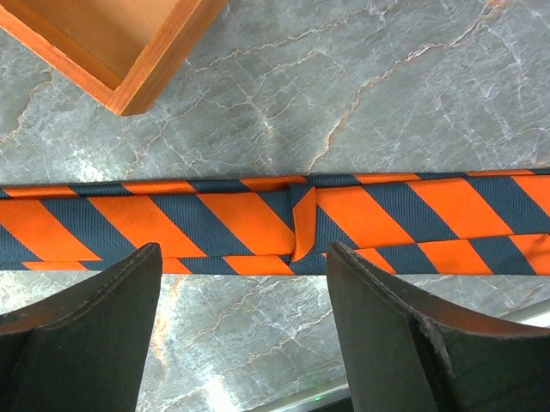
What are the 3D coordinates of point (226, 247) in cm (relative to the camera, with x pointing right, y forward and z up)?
(-2.7, 20.1, -2.3)

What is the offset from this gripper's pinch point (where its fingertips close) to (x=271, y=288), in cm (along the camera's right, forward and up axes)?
(1.0, 6.9, -3.1)

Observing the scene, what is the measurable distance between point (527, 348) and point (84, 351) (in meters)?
0.077

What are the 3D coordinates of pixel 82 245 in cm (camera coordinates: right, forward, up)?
(-10.2, 19.0, -2.1)

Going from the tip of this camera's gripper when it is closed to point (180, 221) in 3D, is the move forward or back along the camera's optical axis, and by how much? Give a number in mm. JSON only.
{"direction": "forward", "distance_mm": 46}

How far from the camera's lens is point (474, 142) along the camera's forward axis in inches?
8.18

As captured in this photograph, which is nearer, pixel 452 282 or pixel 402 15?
pixel 402 15

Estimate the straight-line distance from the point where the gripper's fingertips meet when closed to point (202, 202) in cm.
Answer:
5.7

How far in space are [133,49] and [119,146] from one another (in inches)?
1.90

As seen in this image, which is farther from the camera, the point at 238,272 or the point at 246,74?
the point at 238,272

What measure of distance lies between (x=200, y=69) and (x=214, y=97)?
0.048ft

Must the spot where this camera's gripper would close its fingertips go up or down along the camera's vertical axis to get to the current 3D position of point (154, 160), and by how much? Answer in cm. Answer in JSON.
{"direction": "up", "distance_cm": 4.1}

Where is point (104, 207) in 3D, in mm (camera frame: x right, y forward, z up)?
(-91, 190, -1)

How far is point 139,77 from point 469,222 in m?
0.185

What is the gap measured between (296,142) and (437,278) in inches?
4.68

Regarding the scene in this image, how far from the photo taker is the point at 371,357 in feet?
0.322

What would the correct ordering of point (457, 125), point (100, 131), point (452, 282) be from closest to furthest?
1. point (100, 131)
2. point (457, 125)
3. point (452, 282)

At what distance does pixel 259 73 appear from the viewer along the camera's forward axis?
7.30 inches

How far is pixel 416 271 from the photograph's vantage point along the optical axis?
220mm

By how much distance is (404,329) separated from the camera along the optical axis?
0.078 metres

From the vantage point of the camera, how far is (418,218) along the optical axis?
0.210 meters

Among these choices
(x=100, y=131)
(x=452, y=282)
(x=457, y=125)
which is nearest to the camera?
(x=100, y=131)

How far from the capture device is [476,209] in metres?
0.212

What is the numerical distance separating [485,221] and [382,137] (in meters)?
0.076

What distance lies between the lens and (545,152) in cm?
21.4

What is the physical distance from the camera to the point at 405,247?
0.214m
